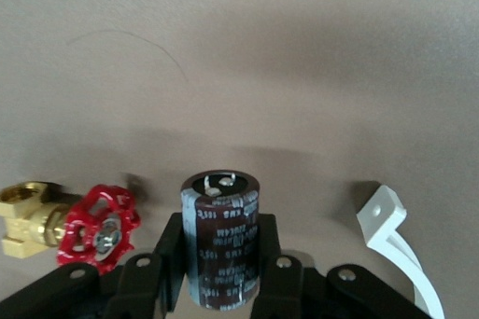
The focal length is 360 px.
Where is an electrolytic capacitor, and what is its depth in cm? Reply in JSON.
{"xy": [219, 240], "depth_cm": 12.8}
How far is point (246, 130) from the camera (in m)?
0.193
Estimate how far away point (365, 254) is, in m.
0.210
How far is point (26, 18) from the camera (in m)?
0.183
